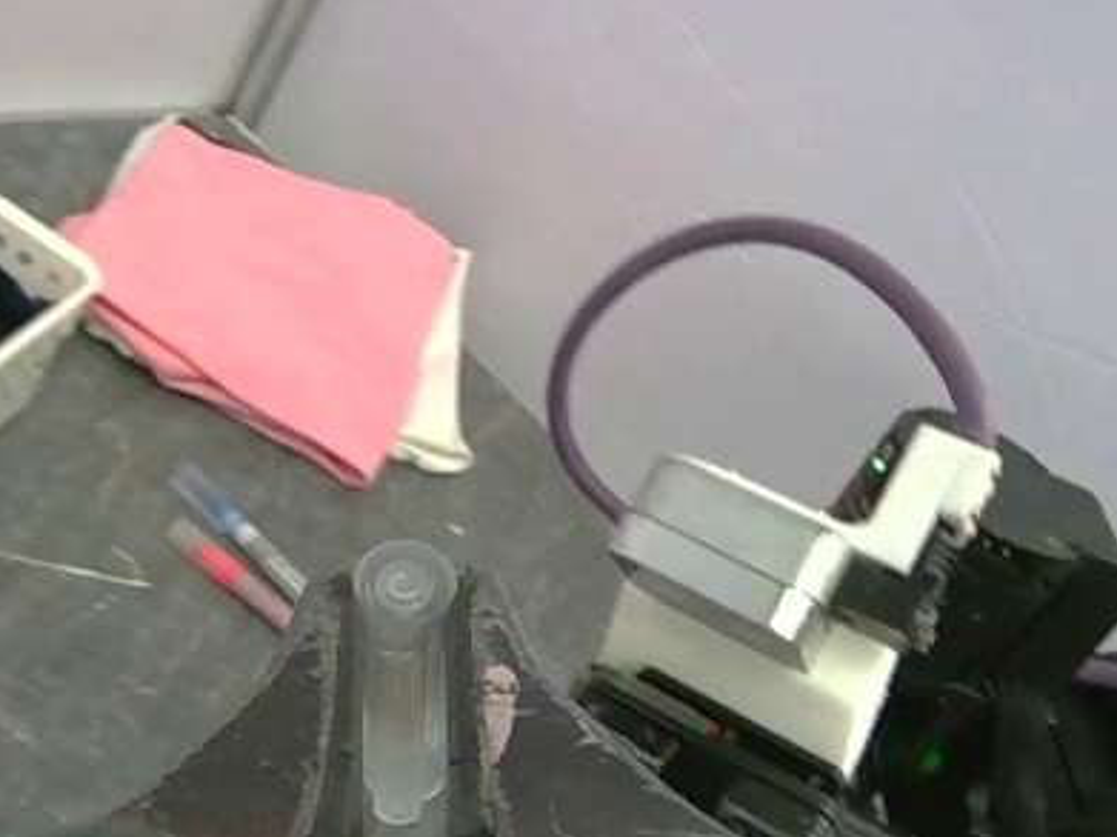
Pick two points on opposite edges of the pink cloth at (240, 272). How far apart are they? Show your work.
Physical size ~ 20.2 cm
Edges: (108, 202), (418, 367)
Size in the image = sqrt((418 - 108)**2 + (367 - 202)**2) = 351 px
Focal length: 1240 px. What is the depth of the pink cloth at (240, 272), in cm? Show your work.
Depth = focal length * physical size / size in the image = 1240 * 20.2 / 351 = 71.4 cm
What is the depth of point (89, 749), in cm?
48.2
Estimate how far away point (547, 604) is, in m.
0.69
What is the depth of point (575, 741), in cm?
9.4
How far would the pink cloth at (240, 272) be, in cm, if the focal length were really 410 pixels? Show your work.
Depth = focal length * physical size / size in the image = 410 * 20.2 / 351 = 23.6 cm
